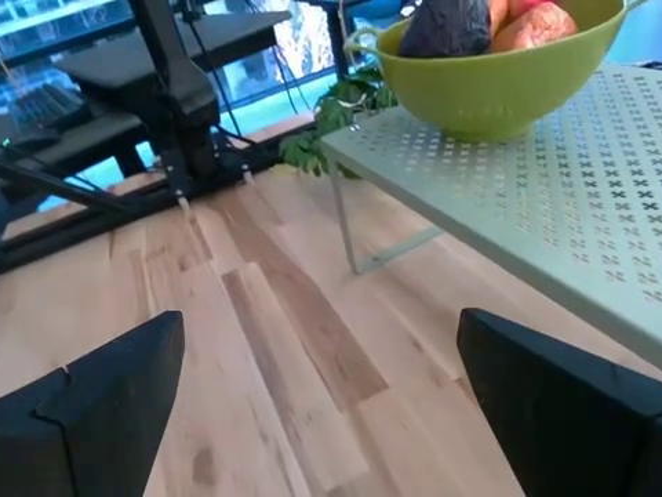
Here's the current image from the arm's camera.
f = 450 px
If a tag for the gripper must sit beside it facing away from the plum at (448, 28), should it go on the gripper's left or right side? left
If the plum were pushed sideways toward the image's middle, would it go left or right? left
